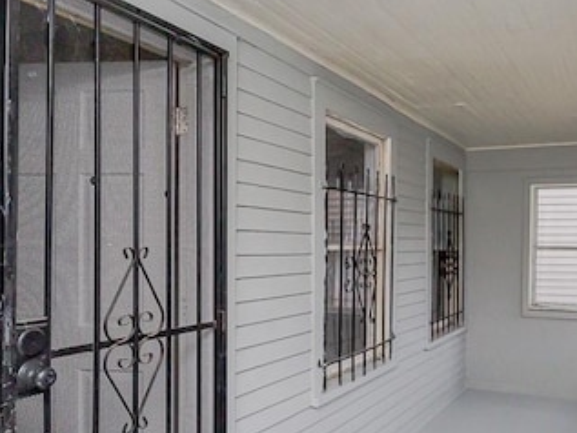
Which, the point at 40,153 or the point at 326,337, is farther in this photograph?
the point at 326,337

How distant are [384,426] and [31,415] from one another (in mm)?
2642

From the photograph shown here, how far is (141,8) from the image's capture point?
7.26 ft

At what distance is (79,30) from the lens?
84.2 inches

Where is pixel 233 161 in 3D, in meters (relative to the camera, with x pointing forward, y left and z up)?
(2.61, 0.22, 0.23)

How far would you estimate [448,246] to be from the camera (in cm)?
563

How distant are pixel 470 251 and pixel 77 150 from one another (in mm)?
4689

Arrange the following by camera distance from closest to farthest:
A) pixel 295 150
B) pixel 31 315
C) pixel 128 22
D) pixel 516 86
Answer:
1. pixel 31 315
2. pixel 128 22
3. pixel 295 150
4. pixel 516 86

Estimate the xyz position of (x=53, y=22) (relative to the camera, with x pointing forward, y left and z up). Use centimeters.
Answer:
(187, 65, 54)

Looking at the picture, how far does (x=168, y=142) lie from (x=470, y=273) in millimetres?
4406

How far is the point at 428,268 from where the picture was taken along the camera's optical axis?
493 cm

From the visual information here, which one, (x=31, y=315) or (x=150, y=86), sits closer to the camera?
(x=31, y=315)

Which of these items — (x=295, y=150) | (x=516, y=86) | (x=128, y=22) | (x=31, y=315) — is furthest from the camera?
(x=516, y=86)

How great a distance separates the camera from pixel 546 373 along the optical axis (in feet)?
18.2

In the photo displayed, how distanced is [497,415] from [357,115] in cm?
295

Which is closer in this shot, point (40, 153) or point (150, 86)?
point (40, 153)

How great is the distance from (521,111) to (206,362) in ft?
10.5

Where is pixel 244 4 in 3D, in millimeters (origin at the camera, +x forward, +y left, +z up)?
(2658, 168, 877)

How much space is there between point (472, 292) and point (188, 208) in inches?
169

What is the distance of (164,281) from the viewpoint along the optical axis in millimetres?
2341

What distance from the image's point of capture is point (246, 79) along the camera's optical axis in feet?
9.07

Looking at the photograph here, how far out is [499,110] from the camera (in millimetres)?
4411

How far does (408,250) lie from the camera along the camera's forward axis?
4.55 m
